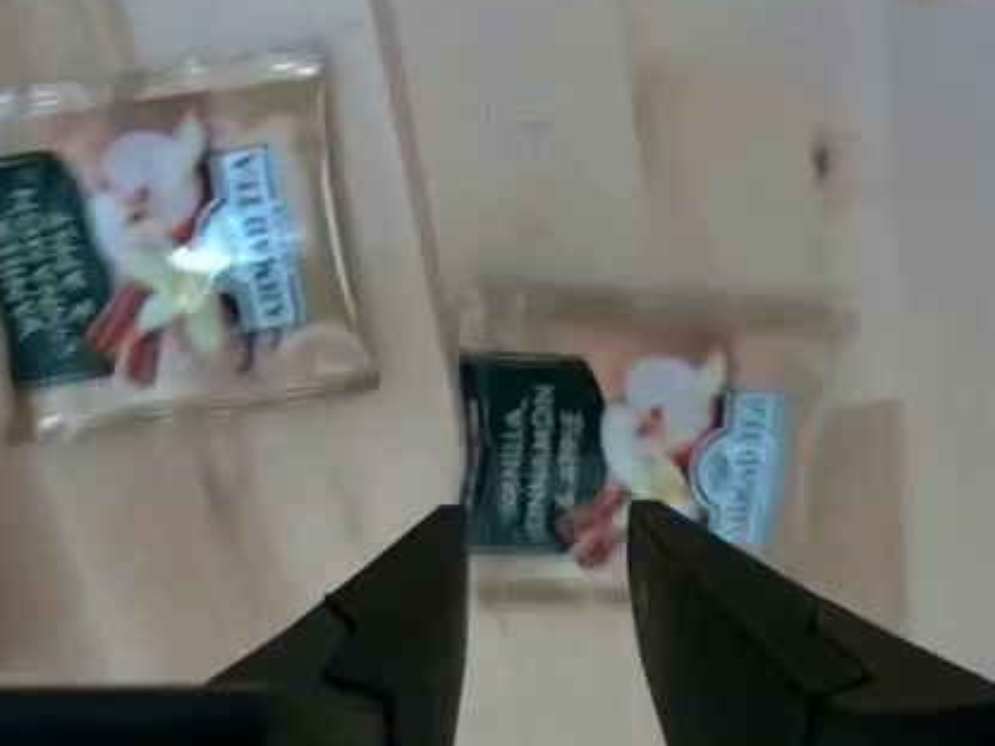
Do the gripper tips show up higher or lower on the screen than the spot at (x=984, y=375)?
lower
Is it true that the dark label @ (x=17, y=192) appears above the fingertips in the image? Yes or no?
yes
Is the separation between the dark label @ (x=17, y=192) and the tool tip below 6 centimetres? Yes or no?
no
